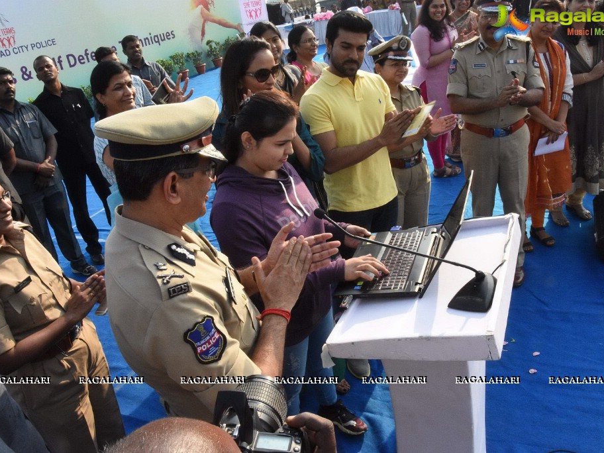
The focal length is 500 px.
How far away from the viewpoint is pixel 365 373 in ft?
8.46

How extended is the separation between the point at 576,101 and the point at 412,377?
3.02 m

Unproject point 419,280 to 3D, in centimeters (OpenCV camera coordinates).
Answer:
(32, 15, 137)

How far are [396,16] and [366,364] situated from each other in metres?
11.8

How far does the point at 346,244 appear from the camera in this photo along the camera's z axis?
79.1 inches

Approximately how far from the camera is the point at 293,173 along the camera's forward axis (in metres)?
1.98

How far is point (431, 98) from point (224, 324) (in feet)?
13.5

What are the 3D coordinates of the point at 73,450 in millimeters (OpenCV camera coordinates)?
(-806, 790, 1790)

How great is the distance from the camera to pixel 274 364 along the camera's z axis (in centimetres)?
132

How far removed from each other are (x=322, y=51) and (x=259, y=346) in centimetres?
1321

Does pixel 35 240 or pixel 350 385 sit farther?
pixel 350 385

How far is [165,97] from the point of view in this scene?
311cm

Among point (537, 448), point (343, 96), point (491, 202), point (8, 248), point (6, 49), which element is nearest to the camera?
point (8, 248)

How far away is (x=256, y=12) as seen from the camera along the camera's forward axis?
14.2 m

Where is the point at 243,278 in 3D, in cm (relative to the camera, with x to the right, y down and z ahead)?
(-19, 17, 164)

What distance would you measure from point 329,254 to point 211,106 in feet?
1.78

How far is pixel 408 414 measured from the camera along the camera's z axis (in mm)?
1698

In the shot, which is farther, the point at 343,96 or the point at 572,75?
the point at 572,75

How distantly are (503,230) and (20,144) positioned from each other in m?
3.55

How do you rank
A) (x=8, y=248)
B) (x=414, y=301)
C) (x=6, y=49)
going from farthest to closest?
1. (x=6, y=49)
2. (x=8, y=248)
3. (x=414, y=301)

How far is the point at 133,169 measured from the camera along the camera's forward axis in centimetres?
125

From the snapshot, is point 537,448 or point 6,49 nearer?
point 537,448

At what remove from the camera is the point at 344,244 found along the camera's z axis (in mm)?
2079
